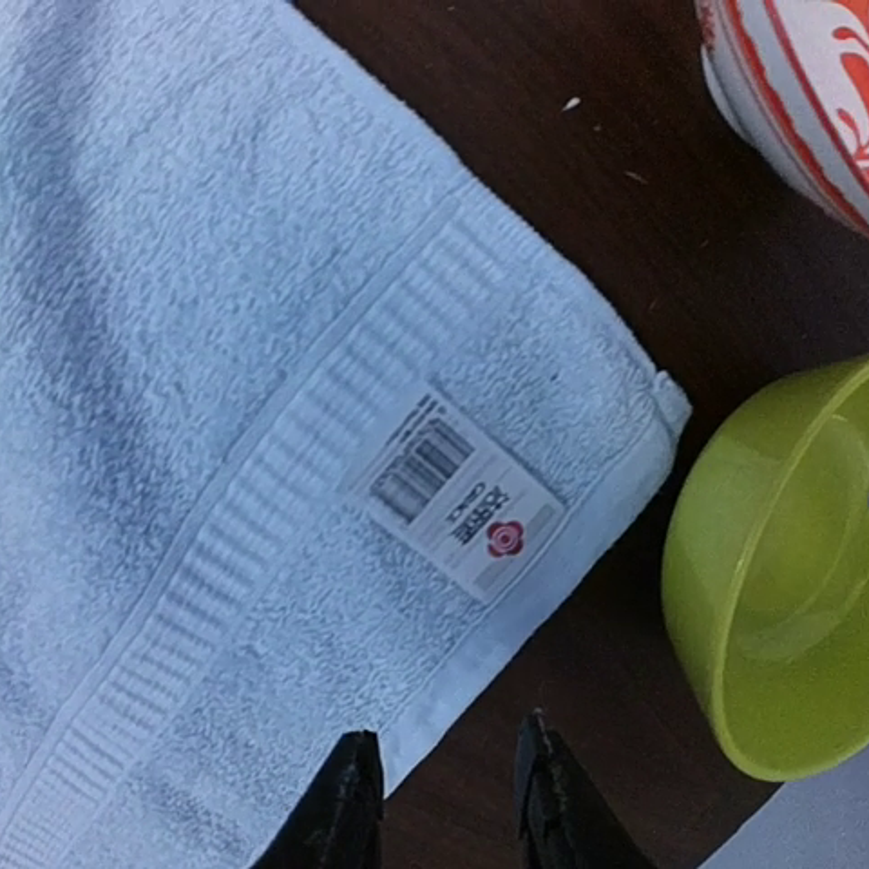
Operator: To move the lime-green bowl at [828, 542] away from the middle of the image, do I slide it right or left?
Robot: right
Operator: Would shoving the towel at [205, 339] leftward bring it closer to the middle of the picture?
Robot: no
